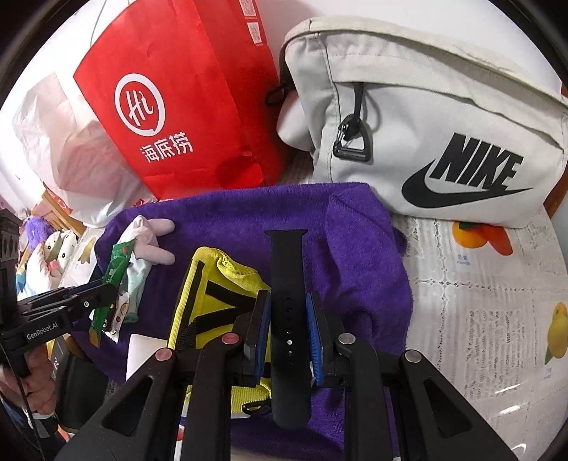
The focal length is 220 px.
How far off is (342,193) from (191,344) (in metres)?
0.153

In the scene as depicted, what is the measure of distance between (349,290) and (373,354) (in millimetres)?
71

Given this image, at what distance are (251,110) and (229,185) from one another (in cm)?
9.1

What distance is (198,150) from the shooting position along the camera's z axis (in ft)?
0.672

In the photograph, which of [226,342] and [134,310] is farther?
[134,310]

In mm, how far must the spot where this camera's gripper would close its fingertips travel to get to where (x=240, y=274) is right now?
38

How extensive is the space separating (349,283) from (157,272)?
0.676 feet

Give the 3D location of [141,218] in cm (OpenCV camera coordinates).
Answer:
(-17.1, -2.6, 21.1)

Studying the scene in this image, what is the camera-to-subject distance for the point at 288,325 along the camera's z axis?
0.350 ft

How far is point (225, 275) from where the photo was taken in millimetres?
142

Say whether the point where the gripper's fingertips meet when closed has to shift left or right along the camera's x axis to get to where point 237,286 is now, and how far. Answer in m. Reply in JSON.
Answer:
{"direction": "left", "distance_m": 0.036}

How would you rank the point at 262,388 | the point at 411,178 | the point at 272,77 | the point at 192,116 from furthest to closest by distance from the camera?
the point at 272,77, the point at 192,116, the point at 411,178, the point at 262,388

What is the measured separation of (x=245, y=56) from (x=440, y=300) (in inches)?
10.92

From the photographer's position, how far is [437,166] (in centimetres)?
13.1

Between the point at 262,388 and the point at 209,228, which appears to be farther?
the point at 209,228

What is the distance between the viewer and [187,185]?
0.257 meters

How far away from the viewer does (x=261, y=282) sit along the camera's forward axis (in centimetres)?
15.0

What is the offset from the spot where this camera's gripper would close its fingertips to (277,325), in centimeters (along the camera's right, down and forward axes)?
(-0.7, 0.7, -2.3)

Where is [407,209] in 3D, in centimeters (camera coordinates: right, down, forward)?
(10.8, -2.9, 17.7)

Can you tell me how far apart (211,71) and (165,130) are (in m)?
0.091

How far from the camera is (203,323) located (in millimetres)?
120

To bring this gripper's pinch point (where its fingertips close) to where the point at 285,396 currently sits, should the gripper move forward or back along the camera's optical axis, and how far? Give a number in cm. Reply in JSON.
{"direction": "back", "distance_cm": 4.4}

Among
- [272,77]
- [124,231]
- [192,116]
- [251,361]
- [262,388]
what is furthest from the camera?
[124,231]

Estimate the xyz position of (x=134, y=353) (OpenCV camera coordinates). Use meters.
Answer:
(-0.094, 0.069, 0.096)

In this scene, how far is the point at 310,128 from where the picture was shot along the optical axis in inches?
7.10

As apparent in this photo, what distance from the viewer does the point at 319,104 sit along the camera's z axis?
0.520 feet

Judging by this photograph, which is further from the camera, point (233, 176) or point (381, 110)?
point (233, 176)
